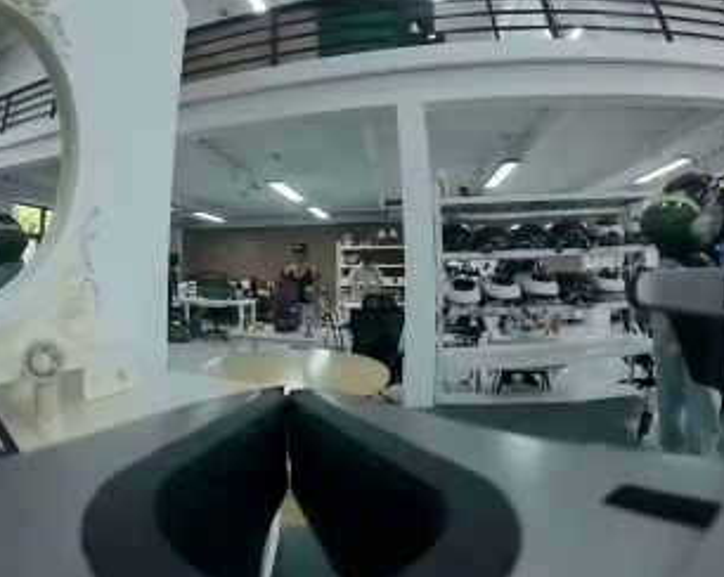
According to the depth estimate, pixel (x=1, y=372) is 0.44 m from the camera.
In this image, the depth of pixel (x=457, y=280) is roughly 2.94 m.
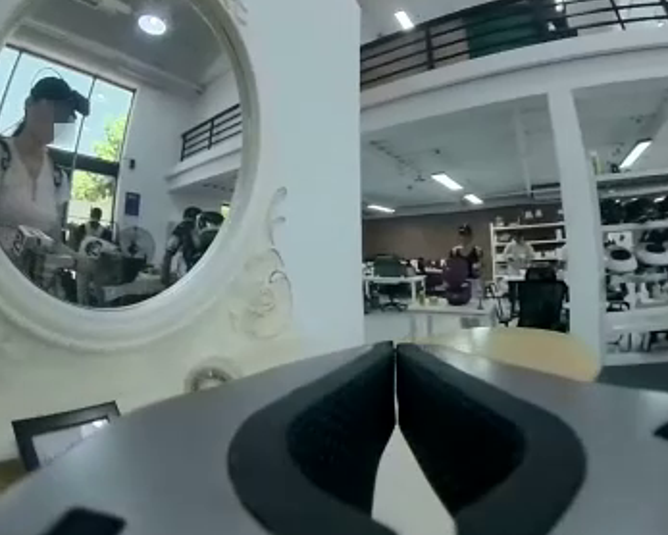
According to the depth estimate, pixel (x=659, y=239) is 1.55 m from the camera.
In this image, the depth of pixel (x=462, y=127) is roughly 2.87 m.
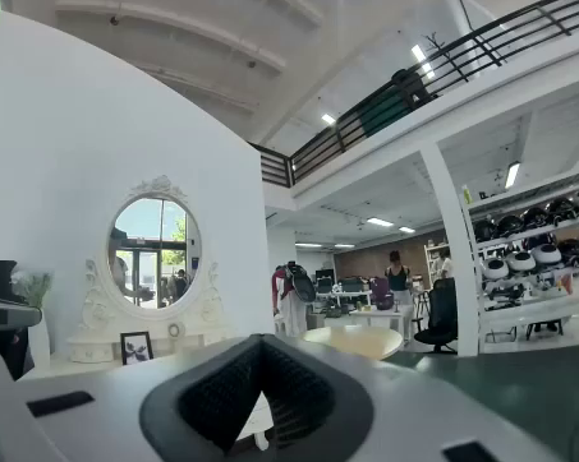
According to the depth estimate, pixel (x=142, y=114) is 0.85 m from the camera.
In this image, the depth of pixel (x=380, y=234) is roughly 6.23 m.
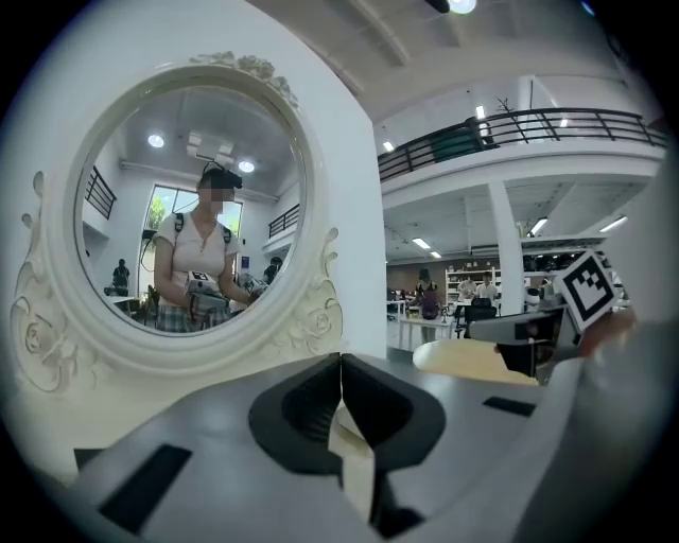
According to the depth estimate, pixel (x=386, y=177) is 2.81 m from the camera.
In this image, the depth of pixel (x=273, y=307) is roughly 0.26 m.
